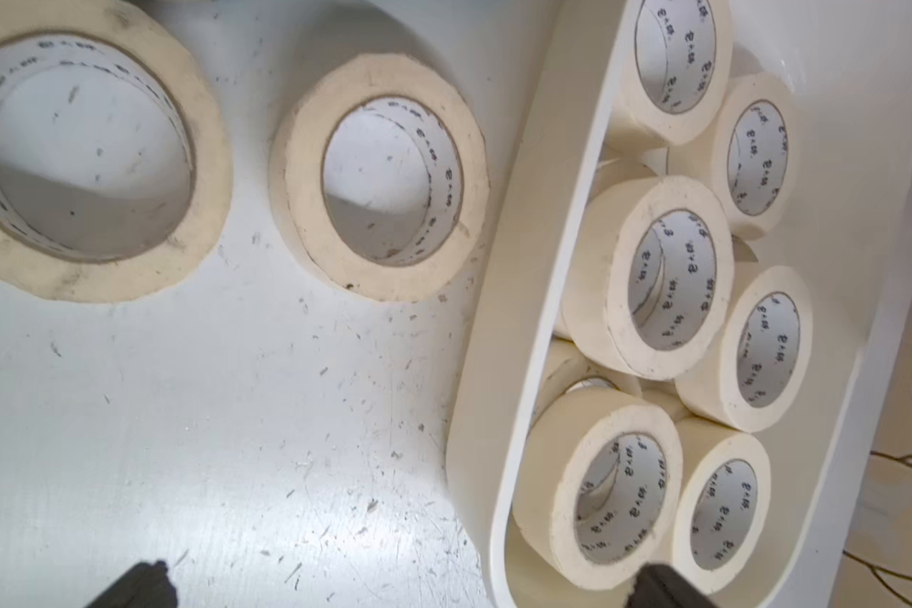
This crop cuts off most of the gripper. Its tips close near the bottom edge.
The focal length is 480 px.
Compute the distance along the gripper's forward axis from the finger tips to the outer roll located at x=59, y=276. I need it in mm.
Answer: 113 millimetres
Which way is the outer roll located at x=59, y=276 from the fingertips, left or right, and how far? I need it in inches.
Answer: 5.3 inches to the left
